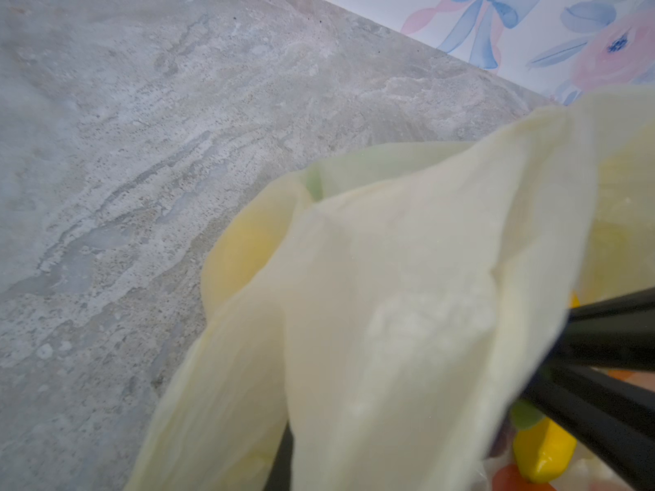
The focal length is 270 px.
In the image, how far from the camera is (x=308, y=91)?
10.66 inches

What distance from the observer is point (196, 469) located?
121 mm

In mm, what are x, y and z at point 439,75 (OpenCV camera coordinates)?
(152, -217, 387)

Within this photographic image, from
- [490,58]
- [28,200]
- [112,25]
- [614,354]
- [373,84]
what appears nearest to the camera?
[614,354]

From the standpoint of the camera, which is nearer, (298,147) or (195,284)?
(195,284)

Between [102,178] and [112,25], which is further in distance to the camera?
[112,25]

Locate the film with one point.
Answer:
(394, 298)

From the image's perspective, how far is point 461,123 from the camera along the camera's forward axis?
0.352 metres

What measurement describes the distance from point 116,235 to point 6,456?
98mm

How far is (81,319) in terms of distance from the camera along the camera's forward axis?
12.9 centimetres

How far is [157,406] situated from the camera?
127mm

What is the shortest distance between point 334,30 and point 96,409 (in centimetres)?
40.1

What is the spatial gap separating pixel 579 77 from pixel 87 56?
713mm

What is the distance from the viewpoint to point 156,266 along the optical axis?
153 mm

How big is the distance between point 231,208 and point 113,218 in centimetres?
6.8

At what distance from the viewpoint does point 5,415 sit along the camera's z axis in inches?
4.19

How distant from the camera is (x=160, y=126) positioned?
0.193 m

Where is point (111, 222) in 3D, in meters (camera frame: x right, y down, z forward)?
(-0.125, -0.013, 0.153)
